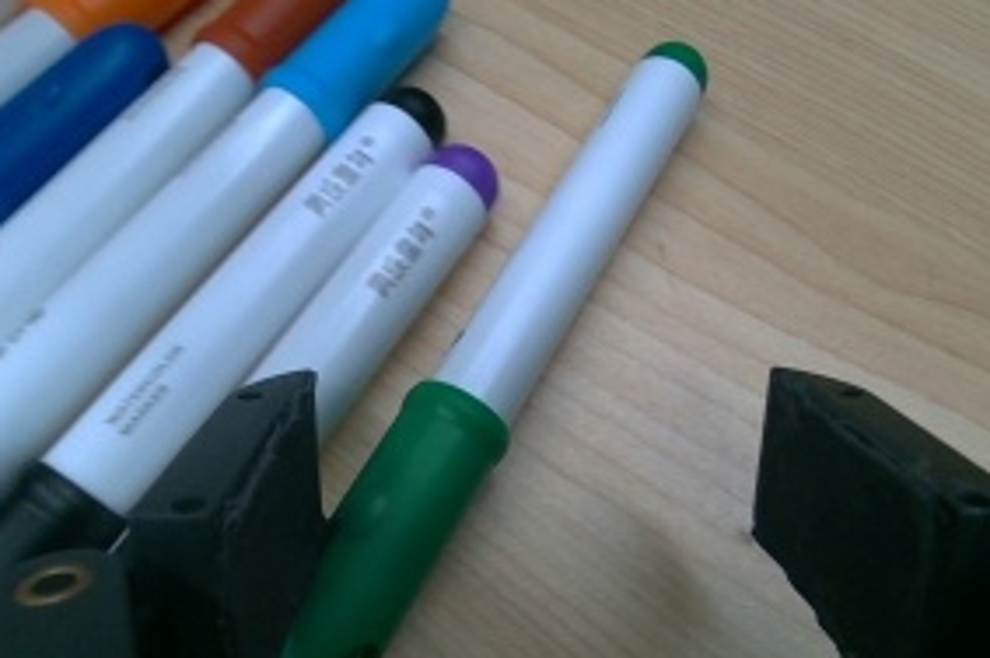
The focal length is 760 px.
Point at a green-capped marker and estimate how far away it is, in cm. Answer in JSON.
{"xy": [442, 446], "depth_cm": 10.8}
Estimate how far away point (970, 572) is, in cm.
6.4
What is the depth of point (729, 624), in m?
0.117
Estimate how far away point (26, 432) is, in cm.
11.0
